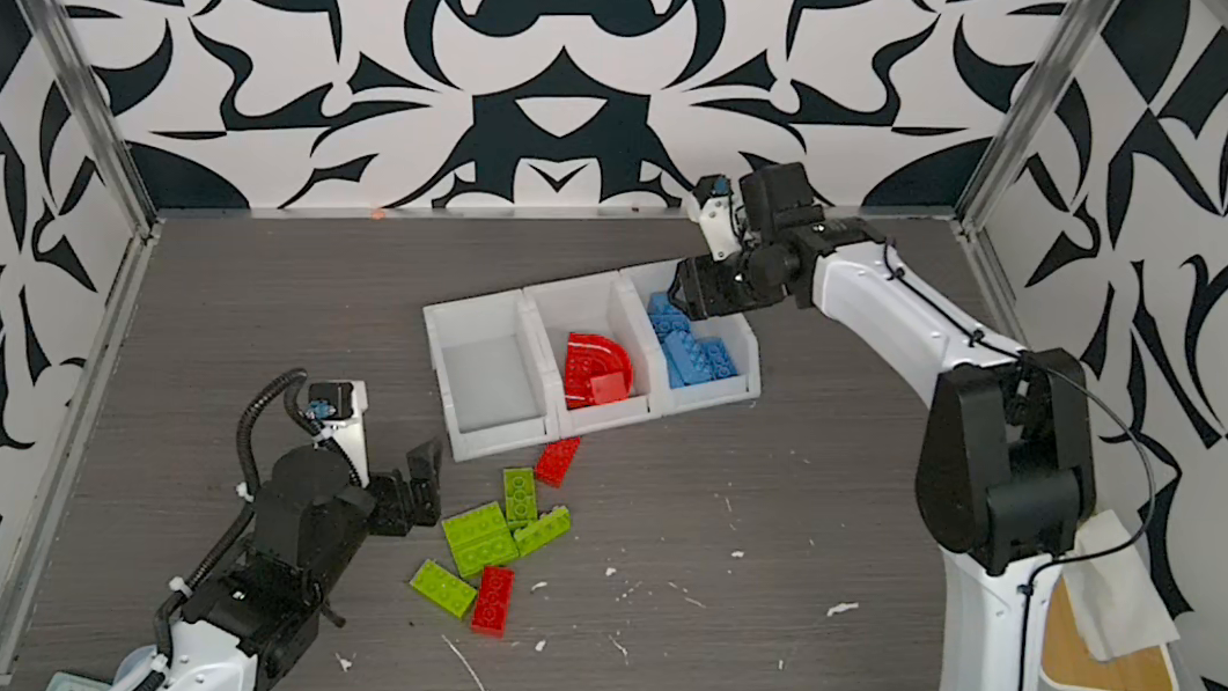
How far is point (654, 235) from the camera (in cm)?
126.1
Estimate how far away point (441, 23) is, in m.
1.063
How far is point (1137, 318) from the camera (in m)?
0.965
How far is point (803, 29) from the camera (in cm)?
107.4
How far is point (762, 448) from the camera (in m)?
1.012
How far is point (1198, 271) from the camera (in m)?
0.877
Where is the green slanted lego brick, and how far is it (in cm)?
(552, 528), 92.9 cm
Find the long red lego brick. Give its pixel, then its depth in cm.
(553, 465), 97.9 cm
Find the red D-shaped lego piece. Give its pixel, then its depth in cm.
(595, 369), 103.8 cm
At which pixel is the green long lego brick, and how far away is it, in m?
(520, 483), 0.948 m
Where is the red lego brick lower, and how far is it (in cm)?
(494, 589), 88.2 cm
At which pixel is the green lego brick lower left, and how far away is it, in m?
(440, 585), 0.883 m
